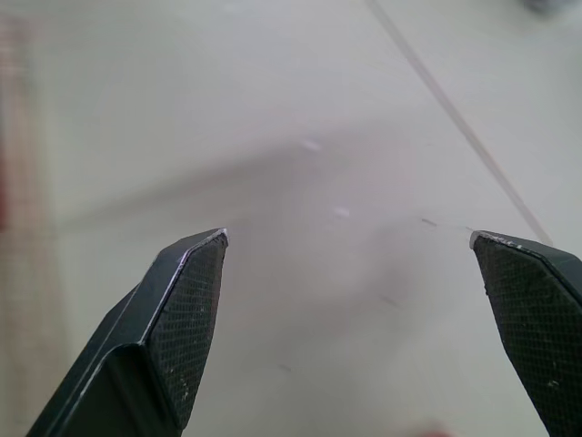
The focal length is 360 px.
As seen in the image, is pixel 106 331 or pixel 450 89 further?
pixel 450 89

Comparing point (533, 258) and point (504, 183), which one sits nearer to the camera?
point (533, 258)

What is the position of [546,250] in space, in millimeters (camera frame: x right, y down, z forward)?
(56, 7, 75)

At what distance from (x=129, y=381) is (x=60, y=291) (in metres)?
0.068

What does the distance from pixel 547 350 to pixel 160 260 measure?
7.9 centimetres

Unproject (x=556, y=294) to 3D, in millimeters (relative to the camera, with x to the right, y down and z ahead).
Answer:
(51, 15, 66)

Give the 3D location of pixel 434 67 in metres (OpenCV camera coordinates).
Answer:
(0.087, -0.088, 0.209)

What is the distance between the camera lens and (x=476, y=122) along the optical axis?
19.5cm

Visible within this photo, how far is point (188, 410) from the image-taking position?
7.0cm

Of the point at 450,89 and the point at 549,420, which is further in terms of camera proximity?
the point at 450,89

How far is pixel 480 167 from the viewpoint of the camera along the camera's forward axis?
18.0 centimetres

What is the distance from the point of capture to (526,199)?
0.176 metres

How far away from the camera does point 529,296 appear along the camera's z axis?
7.3 centimetres

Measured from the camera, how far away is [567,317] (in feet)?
0.208

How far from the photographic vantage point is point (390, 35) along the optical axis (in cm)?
21.3

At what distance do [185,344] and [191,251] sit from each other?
0.063 ft

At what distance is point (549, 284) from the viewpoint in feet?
0.223

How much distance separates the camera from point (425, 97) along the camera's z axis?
0.195 m

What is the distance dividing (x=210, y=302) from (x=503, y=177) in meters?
0.164

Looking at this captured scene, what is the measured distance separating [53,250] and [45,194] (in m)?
0.022
